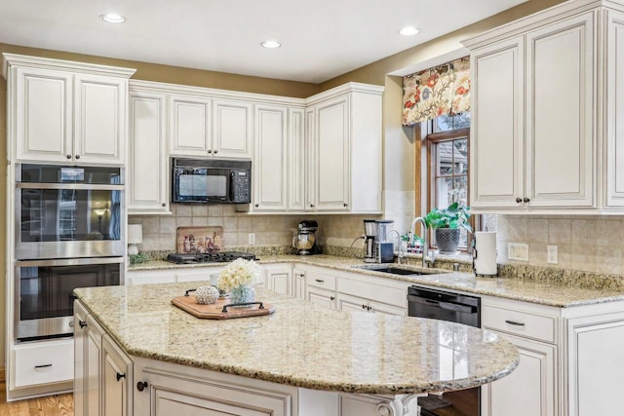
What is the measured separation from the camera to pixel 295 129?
17.0 ft

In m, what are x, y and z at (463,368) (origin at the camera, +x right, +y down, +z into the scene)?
(0.43, 0.46, 1.51)

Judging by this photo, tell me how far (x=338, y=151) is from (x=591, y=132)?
7.71 ft

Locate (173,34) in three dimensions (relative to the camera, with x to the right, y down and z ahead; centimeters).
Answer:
(-104, -130, 401)

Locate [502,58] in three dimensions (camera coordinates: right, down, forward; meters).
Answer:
(1.14, -0.89, 3.19)

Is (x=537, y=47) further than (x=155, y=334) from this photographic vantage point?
Yes

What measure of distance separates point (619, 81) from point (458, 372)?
78.6 inches

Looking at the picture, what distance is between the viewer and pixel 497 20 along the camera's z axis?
3602 mm

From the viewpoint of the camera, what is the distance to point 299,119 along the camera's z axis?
5195mm

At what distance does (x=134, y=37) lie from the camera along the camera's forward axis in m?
4.09

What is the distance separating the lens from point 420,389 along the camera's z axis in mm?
1384

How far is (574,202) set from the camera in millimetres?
2764

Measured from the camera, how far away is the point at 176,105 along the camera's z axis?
4.59 metres

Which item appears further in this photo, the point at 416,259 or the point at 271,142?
the point at 271,142

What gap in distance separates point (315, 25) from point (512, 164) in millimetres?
1713

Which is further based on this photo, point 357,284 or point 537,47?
point 357,284

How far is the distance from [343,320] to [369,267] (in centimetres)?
212

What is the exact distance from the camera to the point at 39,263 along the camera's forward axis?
382 centimetres

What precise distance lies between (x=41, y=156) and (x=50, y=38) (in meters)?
0.96

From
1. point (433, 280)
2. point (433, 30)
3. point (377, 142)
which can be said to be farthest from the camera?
point (377, 142)

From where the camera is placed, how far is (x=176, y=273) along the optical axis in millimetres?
4328

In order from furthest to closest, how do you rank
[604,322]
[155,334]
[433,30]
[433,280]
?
1. [433,30]
2. [433,280]
3. [604,322]
4. [155,334]

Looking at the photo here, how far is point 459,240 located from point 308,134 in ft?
6.05
